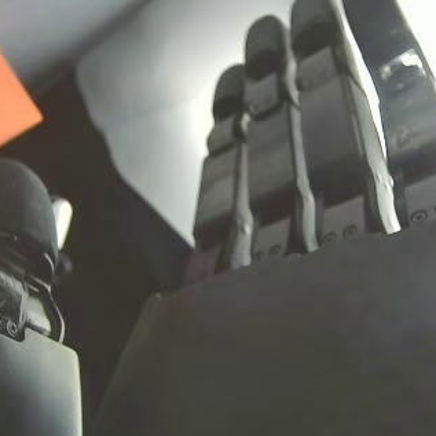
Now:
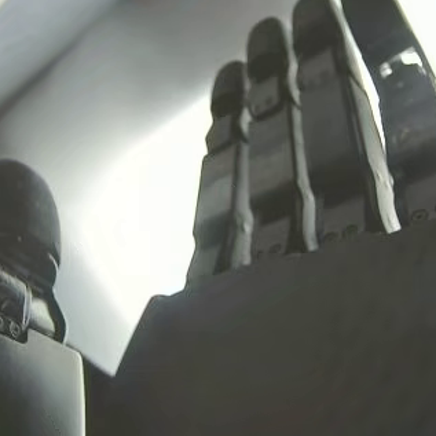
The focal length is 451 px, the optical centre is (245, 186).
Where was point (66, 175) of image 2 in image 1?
[203, 69]
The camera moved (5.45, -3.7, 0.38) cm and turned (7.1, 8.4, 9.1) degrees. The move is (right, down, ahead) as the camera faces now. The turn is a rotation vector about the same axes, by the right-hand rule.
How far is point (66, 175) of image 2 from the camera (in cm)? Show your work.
In image 1: (203, 69)
Lens distortion: small
Without the rotation = (203, 69) rotated by (-7.1, -8.4, -9.1) degrees = (123, 138)
Parallax in x = 123 − 66 = 57 px
Pixels from centre = 123 − 245 = -122 px
Depth = (focal length × move right − pixels from centre × move ahead) / parallax = (451 × 5.45 − (-122) × 0.38) / 57 = (2457.95 − (-46.36)) / 57 = 2504.31 / 57 = 43.9 cm
